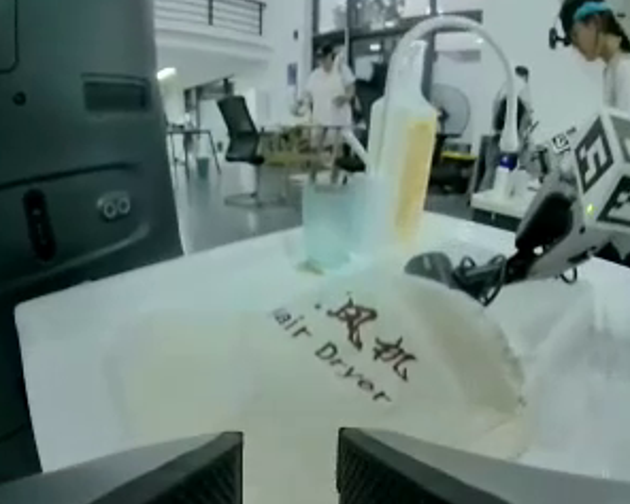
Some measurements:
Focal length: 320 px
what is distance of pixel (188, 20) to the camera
4.59 metres

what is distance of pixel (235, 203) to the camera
3.20 metres

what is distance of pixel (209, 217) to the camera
2.82 metres

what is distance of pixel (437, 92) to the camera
4.33 metres

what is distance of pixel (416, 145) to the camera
0.46 metres

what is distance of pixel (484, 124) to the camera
3.91 metres

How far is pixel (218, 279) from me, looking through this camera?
0.34 metres

